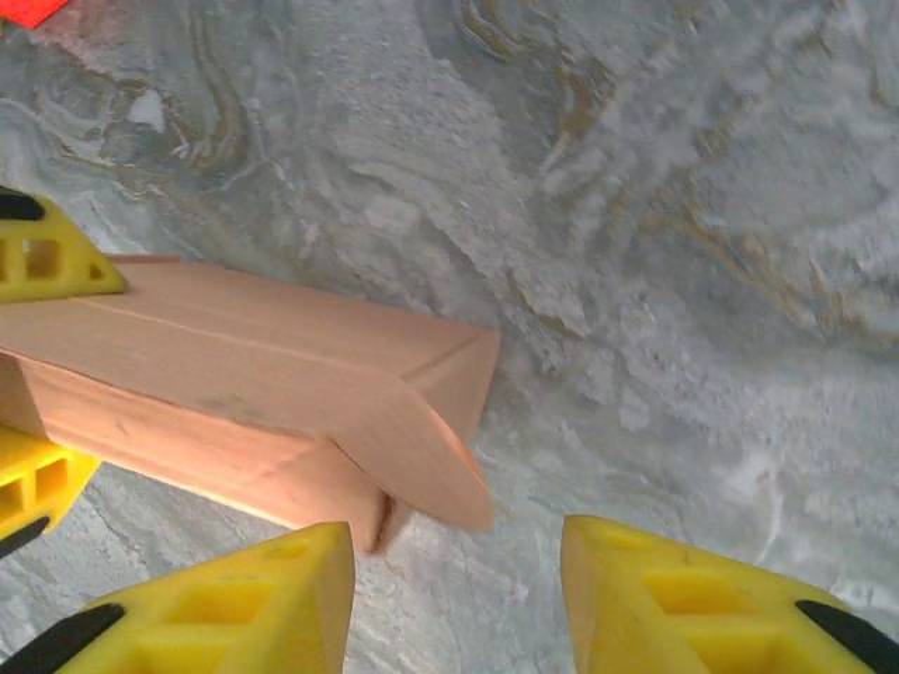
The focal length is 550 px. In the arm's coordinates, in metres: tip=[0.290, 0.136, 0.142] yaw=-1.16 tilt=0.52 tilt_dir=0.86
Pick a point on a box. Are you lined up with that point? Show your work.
Box: at (253, 378)
Where the gripper would land: (531, 432)
Offset right in the image: about -0.044 m
Offset up in the image: about 0.028 m
Image right, in the arm's axes = (cos(yaw), sin(yaw)) = (cos(-1.16), sin(-1.16)) = (0.399, -0.917)
Image up, in the arm's axes = (-sin(yaw), cos(yaw)) = (0.917, 0.399)
Move = offset right * image right + offset up * image up = -0.044 * (0.399, -0.917) + 0.028 * (0.917, 0.399) = (0.008, 0.052) m
Target = tip + move = (0.290, 0.136) + (0.008, 0.052) = (0.298, 0.188) m
Length of the move = sqrt(0.008^2 + 0.052^2) = 0.053 m
Lined up (within 0.02 m)? 0.053 >= 0.02, so no
